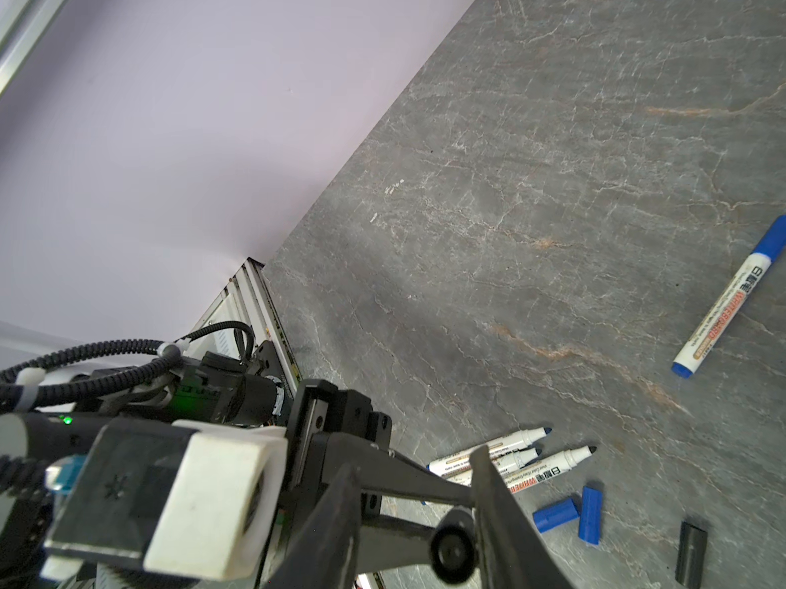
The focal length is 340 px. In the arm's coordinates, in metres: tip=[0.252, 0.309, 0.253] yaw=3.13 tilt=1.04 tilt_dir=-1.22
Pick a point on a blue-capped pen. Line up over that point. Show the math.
Blue-capped pen: at (736, 296)
Going straight down, the gripper lands at: (562, 473)
Offset right in the image ≈ 0.145 m
Offset up in the image ≈ 0.109 m
Image right, in the arm's axes = (cos(yaw), sin(yaw)) = (cos(3.13), sin(3.13)) = (-1.000, 0.012)
Image up, in the arm's axes = (-sin(yaw), cos(yaw)) = (-0.012, -1.000)
Move = offset right · image right + offset up · image up = 0.145 · (-1.000, 0.012) + 0.109 · (-0.012, -1.000) = (-0.146, -0.107) m
Goal = tip + move = (0.252, 0.309) + (-0.146, -0.107) = (0.106, 0.202) m
Length of the move = √((-0.146)² + (-0.107)²) = 0.181 m
Lined up before the move (within 0.02 m)? 0.181 ≥ 0.02, so no
